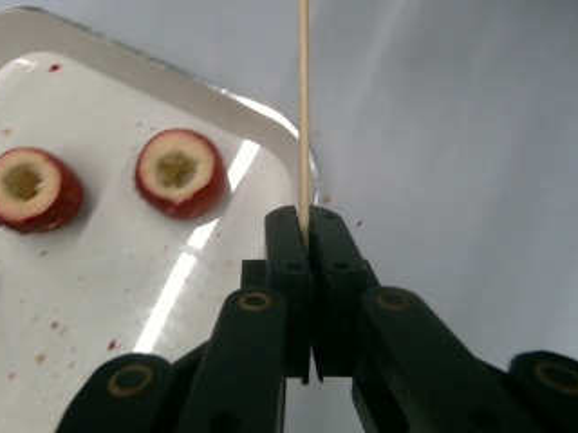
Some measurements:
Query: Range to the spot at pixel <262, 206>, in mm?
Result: Its depth is about 146 mm.
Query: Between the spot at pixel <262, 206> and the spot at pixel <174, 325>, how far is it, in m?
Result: About 0.05 m.
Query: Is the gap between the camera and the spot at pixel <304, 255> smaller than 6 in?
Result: yes
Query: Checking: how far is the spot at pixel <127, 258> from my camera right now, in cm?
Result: Estimated at 14 cm.
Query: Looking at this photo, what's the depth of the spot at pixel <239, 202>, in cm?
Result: Approximately 15 cm.
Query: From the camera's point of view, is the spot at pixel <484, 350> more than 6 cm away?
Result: yes
